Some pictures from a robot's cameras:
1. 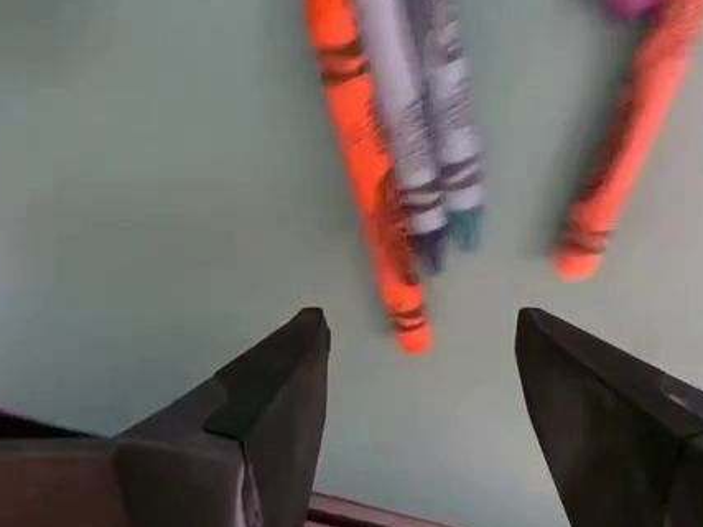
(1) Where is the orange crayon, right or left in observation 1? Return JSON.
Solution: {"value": "right"}
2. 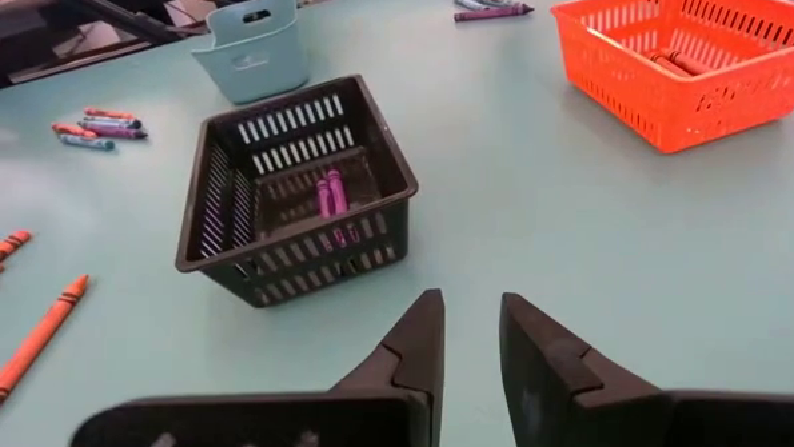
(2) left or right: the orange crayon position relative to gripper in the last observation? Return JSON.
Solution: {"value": "left"}
